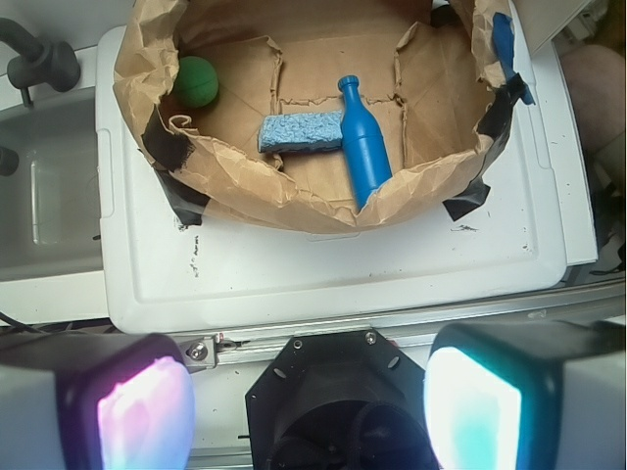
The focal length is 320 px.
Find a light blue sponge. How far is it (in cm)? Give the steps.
Pixel: (301, 132)
Endpoints: (259, 135), (340, 130)
Apparent span = √((340 − 259)² + (135 − 130)²) = 81 px
Physical span ≈ 6.6 cm
Distance = focal length × physical span / apparent span = 320 × 6.6 / 81 = 26.1 cm
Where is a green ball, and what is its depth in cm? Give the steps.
Pixel: (196, 82)
Endpoints: (192, 108), (203, 58)
Apparent span = √((203 − 192)² + (108 − 58)²) = 51 px
Physical span ≈ 4.3 cm
Distance = focal length × physical span / apparent span = 320 × 4.3 / 51 = 27.0 cm
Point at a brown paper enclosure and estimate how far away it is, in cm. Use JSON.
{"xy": [245, 191], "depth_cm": 16.4}
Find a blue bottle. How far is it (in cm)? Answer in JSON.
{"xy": [362, 148], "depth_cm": 25.5}
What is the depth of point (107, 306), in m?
0.301
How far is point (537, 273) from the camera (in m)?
0.272
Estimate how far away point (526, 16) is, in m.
0.275
